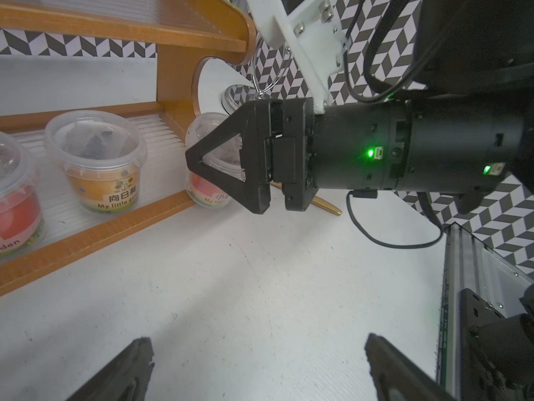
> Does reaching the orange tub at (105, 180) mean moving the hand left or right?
left
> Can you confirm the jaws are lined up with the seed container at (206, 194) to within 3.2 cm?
no
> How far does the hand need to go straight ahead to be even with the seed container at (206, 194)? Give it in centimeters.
17.3 cm
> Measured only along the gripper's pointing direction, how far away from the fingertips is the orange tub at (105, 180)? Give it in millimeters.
114 mm
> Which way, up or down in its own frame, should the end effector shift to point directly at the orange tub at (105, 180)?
up
